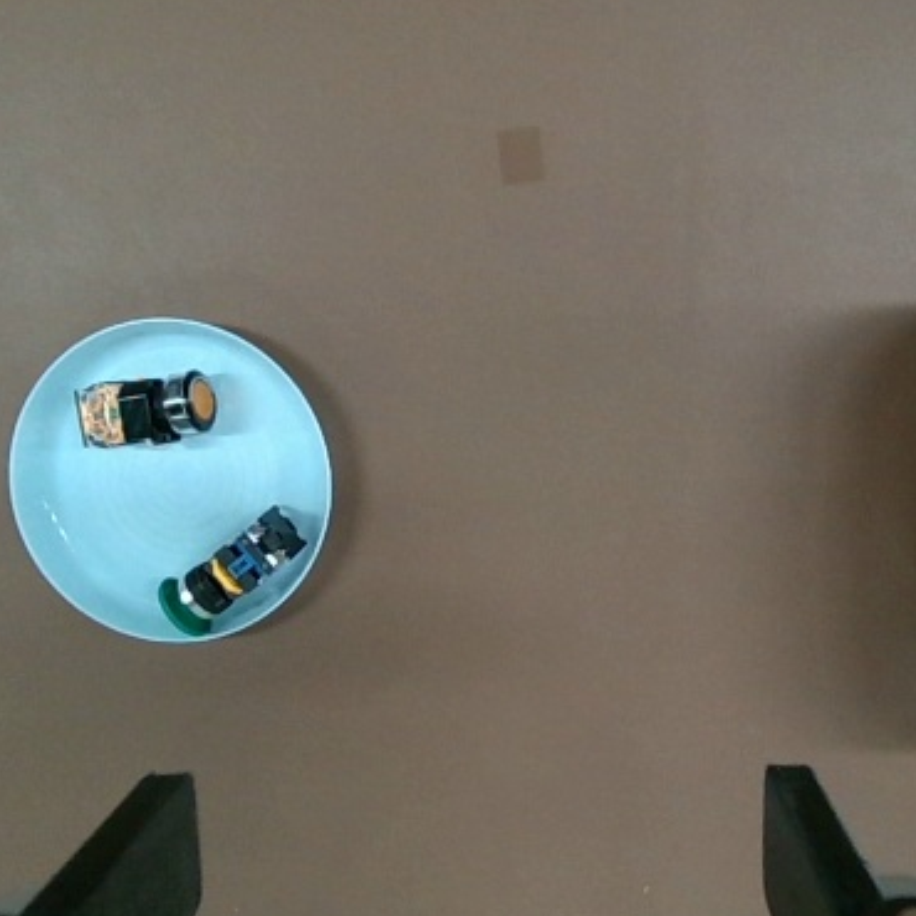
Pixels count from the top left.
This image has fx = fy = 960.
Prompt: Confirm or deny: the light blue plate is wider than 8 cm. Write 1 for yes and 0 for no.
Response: 1

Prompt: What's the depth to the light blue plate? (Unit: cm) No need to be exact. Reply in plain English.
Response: About 56 cm from the camera.

